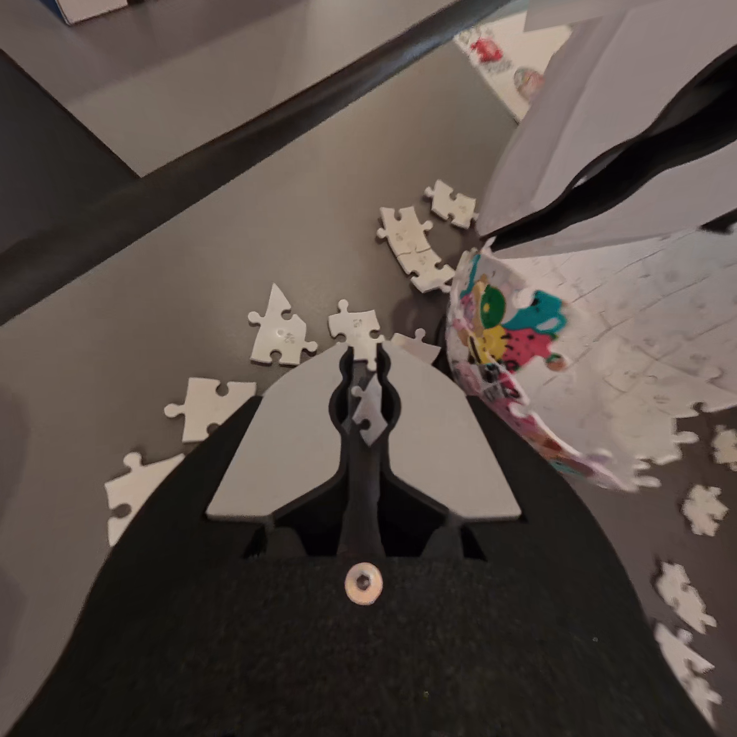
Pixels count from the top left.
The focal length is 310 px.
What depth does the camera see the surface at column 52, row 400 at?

125 mm.

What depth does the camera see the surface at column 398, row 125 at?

211 mm.

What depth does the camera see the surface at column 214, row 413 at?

139 mm.

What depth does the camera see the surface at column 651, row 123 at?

72 mm.

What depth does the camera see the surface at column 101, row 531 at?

120 mm.

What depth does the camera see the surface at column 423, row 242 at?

192 mm.

